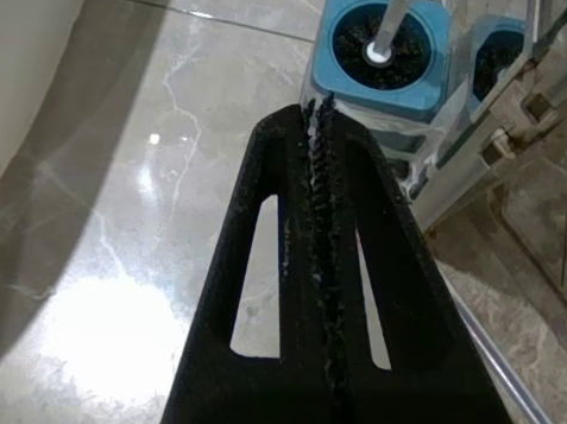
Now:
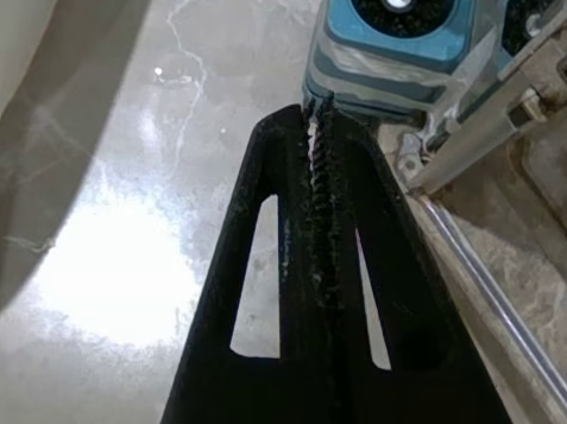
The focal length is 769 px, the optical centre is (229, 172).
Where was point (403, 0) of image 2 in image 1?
[383, 56]
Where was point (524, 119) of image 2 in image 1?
[495, 157]
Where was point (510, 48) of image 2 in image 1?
[480, 93]
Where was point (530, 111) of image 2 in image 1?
[500, 148]
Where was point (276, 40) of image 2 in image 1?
[266, 99]
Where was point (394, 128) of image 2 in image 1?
hidden
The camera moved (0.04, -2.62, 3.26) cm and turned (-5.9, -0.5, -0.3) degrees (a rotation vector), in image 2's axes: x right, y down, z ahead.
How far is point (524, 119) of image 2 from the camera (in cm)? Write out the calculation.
Same point in image 1: (495, 157)
Lens distortion: small
With the camera's turn undone = (495, 157) rotated by (5.9, 0.5, 0.3) degrees = (505, 79)
Disparity in y = 79 − 119 = -40 px
Pixels from centre = 79 − 172 = -93 px
Depth = (focal length × move down − pixels from centre × move ahead) / disparity = (769 × (-2.62) − (-93) × 3.26) / (-40) = (-2014.78 − (-303.18)) / (-40) = -1711.6 / (-40) = 42.8 cm
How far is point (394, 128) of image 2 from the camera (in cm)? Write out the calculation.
Same point in image 1: hidden, so can't triangulate
Depth ≈ 65.4 cm
